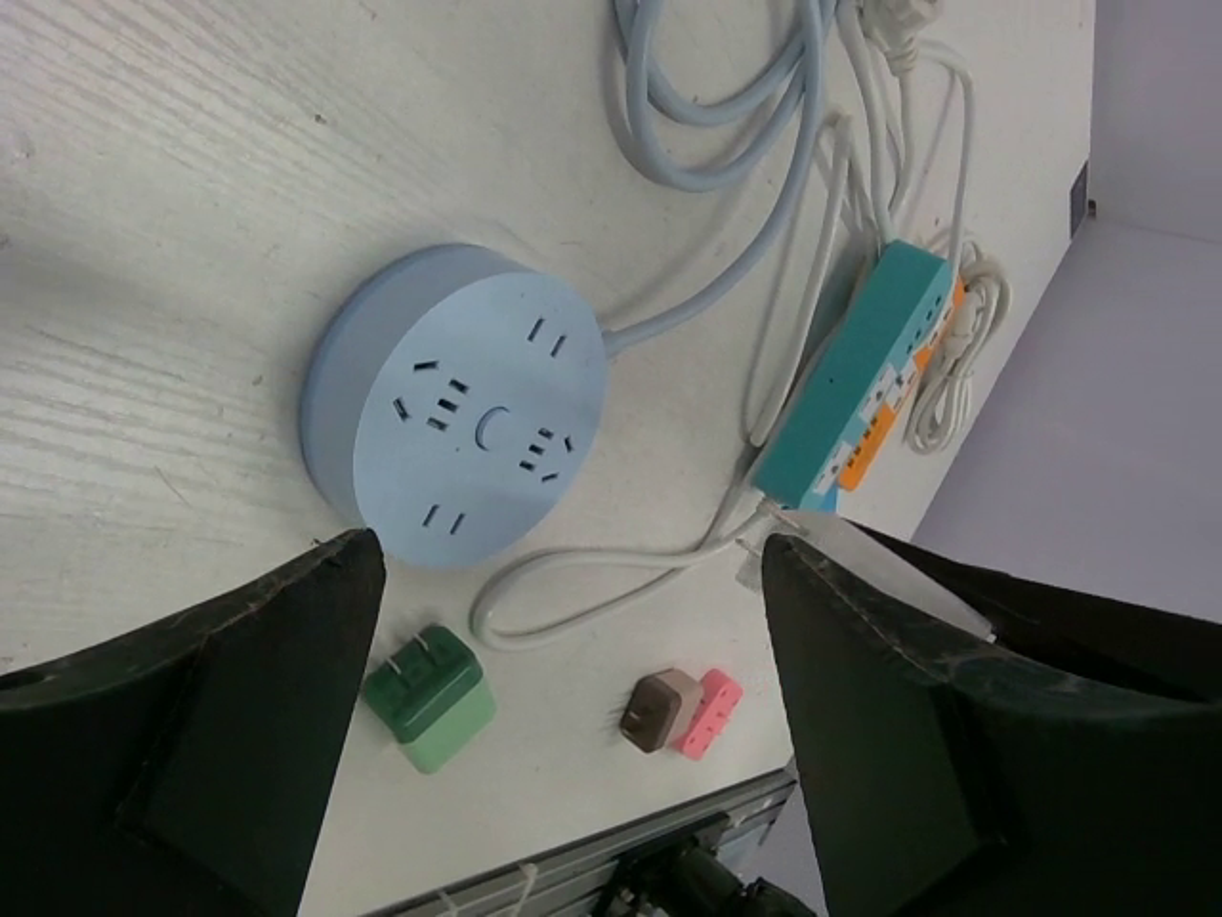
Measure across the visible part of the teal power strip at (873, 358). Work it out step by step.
Actual size: about 15.4 cm
Edges: (782, 503), (937, 257)
Size in pixels = sqrt((937 - 782)^2 + (503 - 257)^2) = 291 px
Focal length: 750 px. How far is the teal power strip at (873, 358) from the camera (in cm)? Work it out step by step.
Distance from the camera = focal length * actual size / size in pixels = 750 * 15.4 / 291 = 39.7 cm
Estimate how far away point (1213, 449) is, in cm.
75.3
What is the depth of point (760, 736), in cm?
72.9
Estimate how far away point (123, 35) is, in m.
0.150
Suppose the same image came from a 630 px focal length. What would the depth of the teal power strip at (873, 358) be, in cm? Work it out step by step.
Distance from the camera = focal length * actual size / size in pixels = 630 * 15.4 / 291 = 33.3 cm
